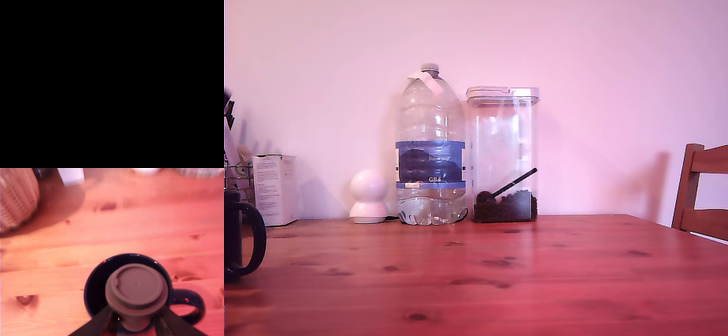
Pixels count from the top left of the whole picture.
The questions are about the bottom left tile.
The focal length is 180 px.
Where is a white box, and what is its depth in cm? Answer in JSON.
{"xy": [71, 174], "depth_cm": 43.9}
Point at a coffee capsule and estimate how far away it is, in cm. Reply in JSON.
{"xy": [135, 287], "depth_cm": 9.7}
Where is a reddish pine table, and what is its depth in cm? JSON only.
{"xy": [158, 227], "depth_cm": 35.0}
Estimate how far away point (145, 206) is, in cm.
38.9
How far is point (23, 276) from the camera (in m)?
0.298
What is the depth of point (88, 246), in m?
0.330
